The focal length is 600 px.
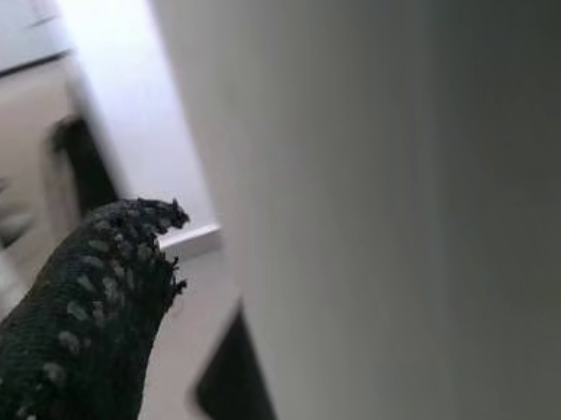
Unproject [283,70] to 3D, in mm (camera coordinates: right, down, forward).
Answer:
(0, -10, 44)

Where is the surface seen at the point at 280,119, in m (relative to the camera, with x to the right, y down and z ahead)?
(0.000, -0.007, 0.046)

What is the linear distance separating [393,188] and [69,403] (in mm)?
41

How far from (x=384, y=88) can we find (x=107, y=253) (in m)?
0.049

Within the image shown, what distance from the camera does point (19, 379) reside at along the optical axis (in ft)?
0.197

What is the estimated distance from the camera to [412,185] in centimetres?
4.6

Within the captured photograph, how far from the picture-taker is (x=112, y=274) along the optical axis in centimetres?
7.5

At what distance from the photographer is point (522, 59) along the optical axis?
3.9cm

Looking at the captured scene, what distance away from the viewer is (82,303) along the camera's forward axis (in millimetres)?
69

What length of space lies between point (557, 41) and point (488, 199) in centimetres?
1.4

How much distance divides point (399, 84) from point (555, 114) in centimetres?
1.1

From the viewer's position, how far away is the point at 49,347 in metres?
0.064

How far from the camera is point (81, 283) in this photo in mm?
72

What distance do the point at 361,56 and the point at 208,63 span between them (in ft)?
0.045

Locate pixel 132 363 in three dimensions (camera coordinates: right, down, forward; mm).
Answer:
(-18, 19, 72)

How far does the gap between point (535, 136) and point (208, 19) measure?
26 millimetres

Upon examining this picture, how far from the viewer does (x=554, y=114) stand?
0.041 metres

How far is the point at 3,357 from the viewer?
62 mm
